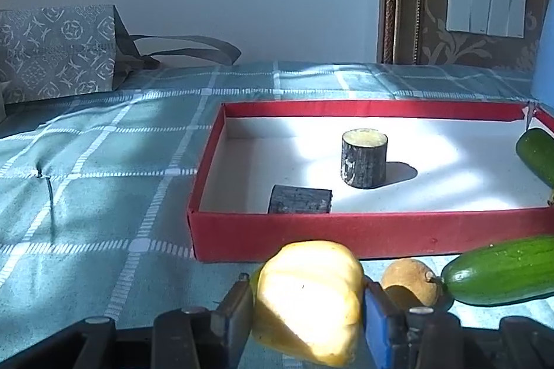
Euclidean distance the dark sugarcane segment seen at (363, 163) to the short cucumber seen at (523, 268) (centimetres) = 13.7
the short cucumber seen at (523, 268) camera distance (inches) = 8.0
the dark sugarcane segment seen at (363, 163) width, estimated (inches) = 1.2
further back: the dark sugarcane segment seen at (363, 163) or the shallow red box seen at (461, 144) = shallow red box
